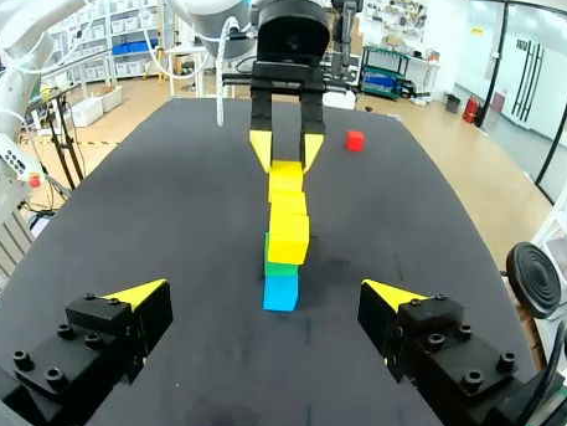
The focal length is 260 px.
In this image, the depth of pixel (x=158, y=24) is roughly 296.1 cm.
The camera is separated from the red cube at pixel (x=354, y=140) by 49.2 cm.
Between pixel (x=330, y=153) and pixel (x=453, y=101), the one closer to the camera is pixel (x=330, y=153).
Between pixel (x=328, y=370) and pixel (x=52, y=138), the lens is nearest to pixel (x=328, y=370).
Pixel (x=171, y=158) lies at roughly 43.1 cm from the camera.
